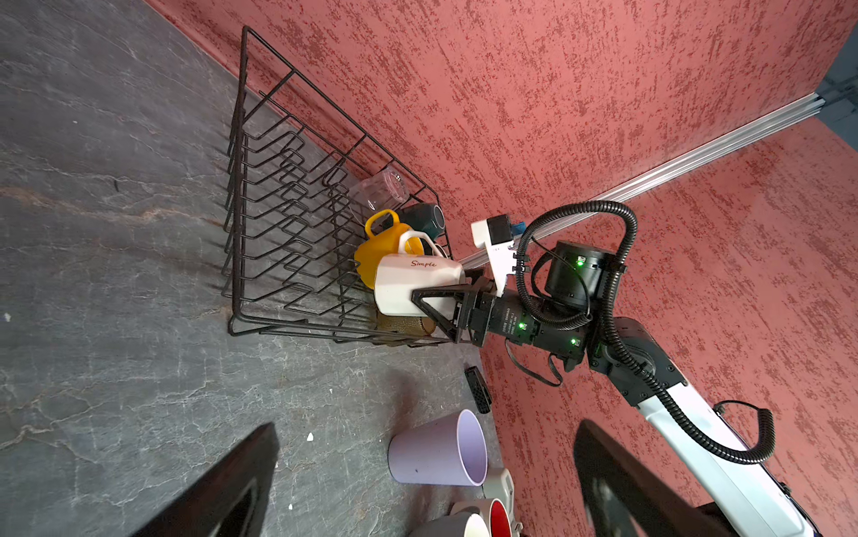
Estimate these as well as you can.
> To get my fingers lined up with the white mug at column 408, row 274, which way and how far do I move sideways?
For the white mug at column 408, row 274: 0.019 meters to the left.
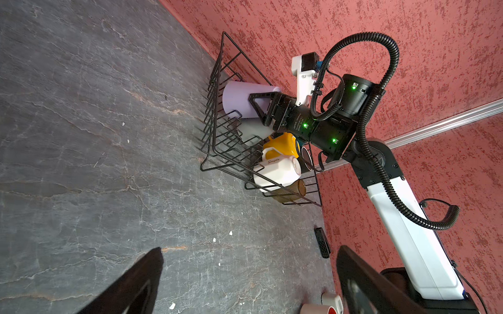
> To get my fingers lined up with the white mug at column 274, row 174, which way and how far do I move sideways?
For the white mug at column 274, row 174: 0.069 meters to the right.
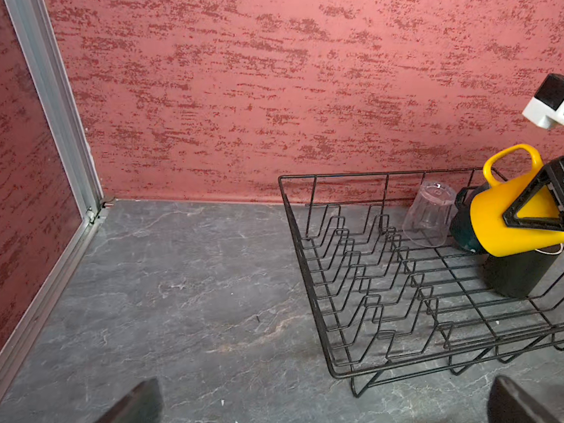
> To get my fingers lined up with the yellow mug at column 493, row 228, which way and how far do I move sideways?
For the yellow mug at column 493, row 228: 0.202 meters to the right.
